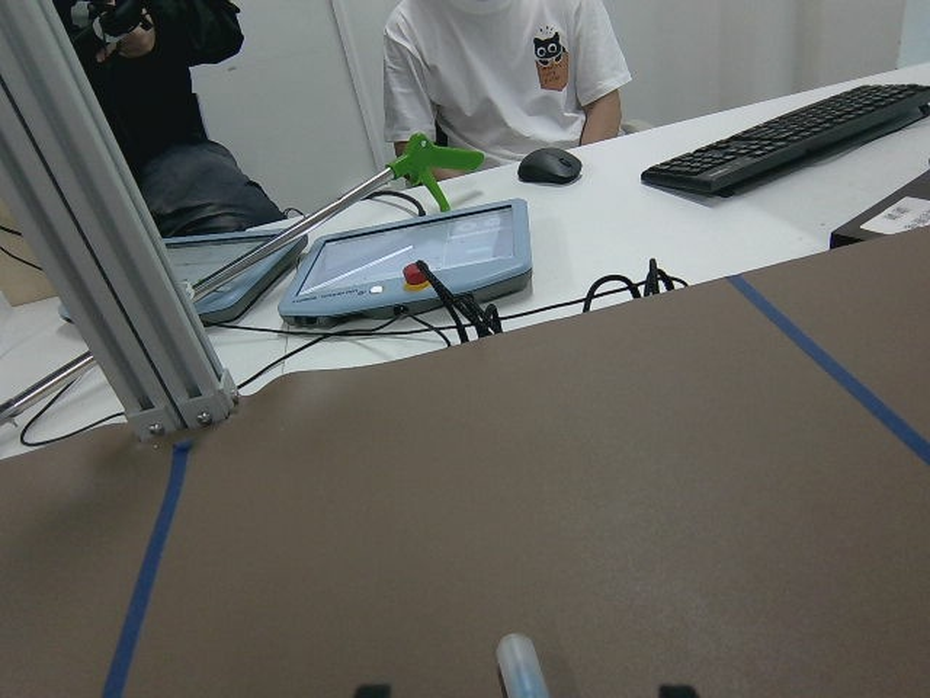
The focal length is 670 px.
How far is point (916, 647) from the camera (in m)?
0.252
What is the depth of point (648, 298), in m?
0.493
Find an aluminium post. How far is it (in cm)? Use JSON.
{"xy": [102, 249], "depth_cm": 38.8}
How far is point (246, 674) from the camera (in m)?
0.299
